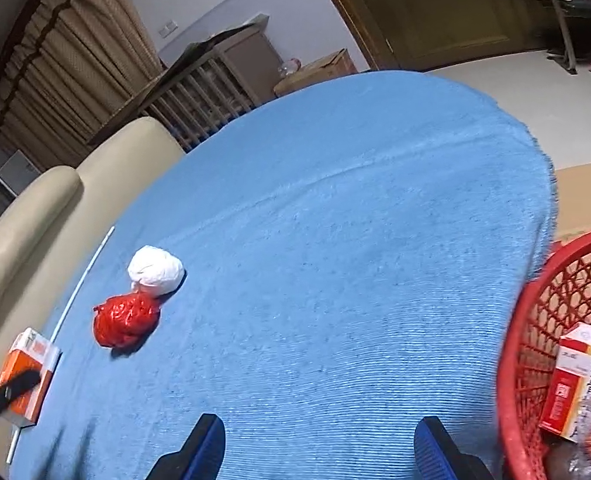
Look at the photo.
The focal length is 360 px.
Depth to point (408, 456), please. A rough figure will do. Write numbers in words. Thirteen centimetres.
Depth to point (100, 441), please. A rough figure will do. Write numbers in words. Twenty-six centimetres.
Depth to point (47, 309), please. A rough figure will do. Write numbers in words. Sixty-eight centimetres.
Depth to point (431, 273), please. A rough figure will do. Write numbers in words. Twenty-one centimetres.
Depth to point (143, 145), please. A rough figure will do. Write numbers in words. One hundred centimetres.
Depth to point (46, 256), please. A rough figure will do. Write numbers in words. Seventy centimetres.
